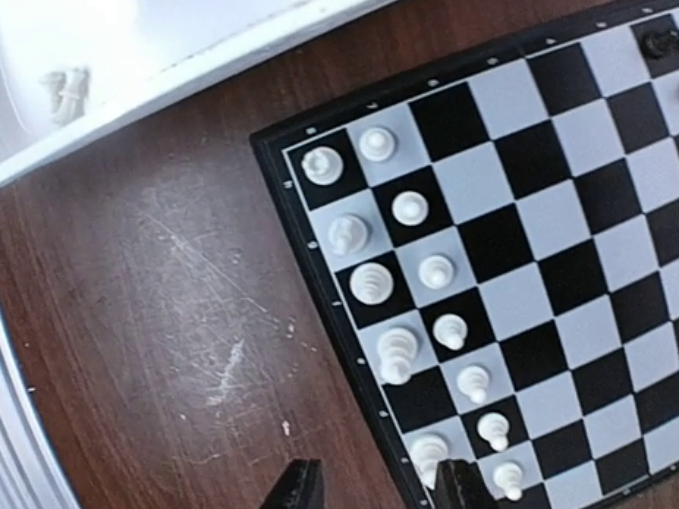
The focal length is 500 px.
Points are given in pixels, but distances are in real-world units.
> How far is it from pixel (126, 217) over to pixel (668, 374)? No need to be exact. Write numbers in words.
thirty-two centimetres
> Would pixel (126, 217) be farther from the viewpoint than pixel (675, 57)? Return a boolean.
true
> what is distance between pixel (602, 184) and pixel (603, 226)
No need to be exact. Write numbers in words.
two centimetres
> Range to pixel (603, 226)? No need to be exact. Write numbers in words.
twenty-three centimetres
